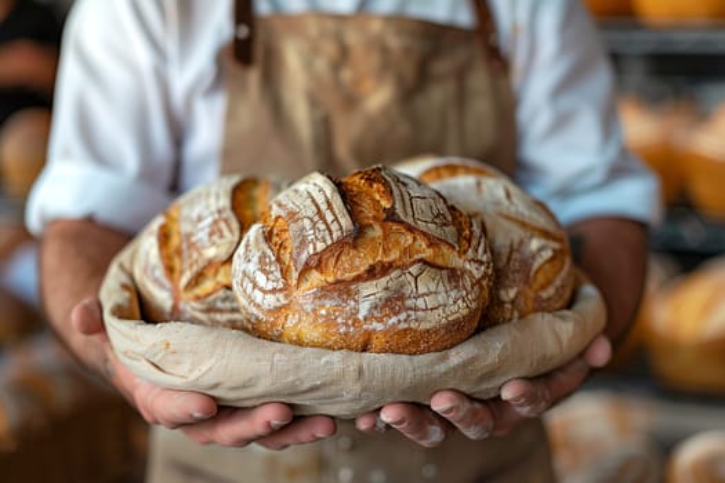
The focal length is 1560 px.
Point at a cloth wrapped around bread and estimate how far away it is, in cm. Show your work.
Pixel: (341, 296)
Edge pixels: (101, 291), (598, 296)
Size in the image = √((598 − 101)² + (296 − 291)²) = 497 px
Physical size ≈ 35.8 cm
Depth = focal length × physical size / size in the image = 1560 × 35.8 / 497 = 112.4 cm
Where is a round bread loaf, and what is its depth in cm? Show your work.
Pixel: (362, 265)
Edge pixels: (232, 265), (492, 268)
Size in the image = √((492 − 232)² + (268 − 265)²) = 260 px
Physical size ≈ 18.6 cm
Depth = focal length × physical size / size in the image = 1560 × 18.6 / 260 = 111.6 cm
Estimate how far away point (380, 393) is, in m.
1.10
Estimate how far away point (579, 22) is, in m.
1.57
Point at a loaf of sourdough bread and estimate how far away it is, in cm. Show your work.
Pixel: (507, 236)
Edge pixels: (448, 158), (561, 308)
Size in the image = √((561 − 448)² + (308 − 158)²) = 188 px
Physical size ≈ 14.7 cm
Depth = focal length × physical size / size in the image = 1560 × 14.7 / 188 = 122.0 cm
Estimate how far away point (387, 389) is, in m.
1.10
